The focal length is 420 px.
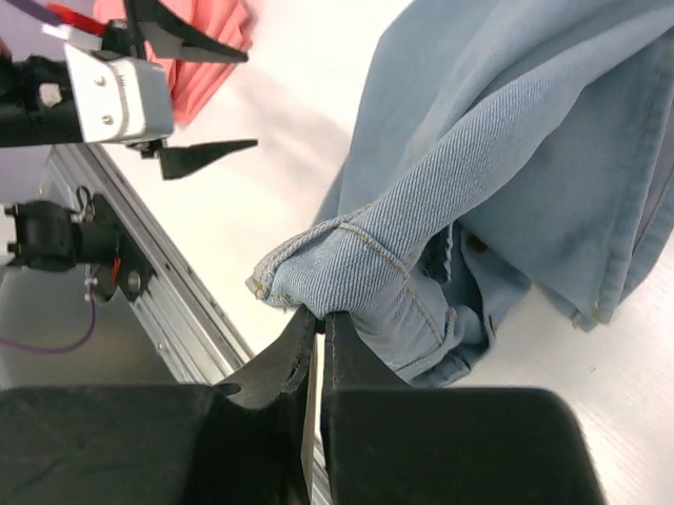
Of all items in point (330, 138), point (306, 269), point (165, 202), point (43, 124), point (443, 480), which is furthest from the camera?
point (165, 202)

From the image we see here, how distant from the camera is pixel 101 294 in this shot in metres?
0.656

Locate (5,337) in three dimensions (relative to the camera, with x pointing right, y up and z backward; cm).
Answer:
(-69.9, -17.1, -86.3)

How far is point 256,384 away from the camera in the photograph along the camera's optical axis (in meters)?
0.076

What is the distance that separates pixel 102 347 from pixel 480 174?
69.3 cm

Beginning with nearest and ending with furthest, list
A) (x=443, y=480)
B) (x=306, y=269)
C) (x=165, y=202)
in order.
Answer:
(x=443, y=480) → (x=306, y=269) → (x=165, y=202)

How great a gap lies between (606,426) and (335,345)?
29.4cm

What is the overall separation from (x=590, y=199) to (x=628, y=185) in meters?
0.023

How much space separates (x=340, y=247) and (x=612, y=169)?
0.229m

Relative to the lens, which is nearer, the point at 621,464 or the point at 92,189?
the point at 621,464

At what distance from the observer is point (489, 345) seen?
317 millimetres

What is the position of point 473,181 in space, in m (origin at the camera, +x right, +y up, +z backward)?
(0.045, 0.025, -0.140)

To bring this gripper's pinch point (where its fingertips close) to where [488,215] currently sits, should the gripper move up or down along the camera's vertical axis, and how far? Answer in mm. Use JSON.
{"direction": "up", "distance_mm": 48}

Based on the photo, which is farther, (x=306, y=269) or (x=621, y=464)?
(x=621, y=464)

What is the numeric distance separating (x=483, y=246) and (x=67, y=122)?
307 millimetres

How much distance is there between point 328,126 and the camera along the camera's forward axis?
16.97 inches

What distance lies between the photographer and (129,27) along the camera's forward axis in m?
0.259

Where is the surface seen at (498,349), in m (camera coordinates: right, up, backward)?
(0.130, -0.077, -0.337)

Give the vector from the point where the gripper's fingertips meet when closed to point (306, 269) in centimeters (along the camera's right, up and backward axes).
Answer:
(-0.5, 1.5, 1.6)

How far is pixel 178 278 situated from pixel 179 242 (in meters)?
0.048

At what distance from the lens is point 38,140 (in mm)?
286

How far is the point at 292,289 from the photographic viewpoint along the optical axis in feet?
0.440

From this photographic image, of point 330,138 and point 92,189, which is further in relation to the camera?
point 92,189

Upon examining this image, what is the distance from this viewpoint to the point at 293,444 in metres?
0.056

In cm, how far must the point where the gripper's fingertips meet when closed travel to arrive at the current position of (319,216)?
28.7

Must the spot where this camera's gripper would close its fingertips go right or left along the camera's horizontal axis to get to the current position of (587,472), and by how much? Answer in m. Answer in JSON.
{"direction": "right", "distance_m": 0.023}

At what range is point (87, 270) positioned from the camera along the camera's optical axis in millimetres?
681
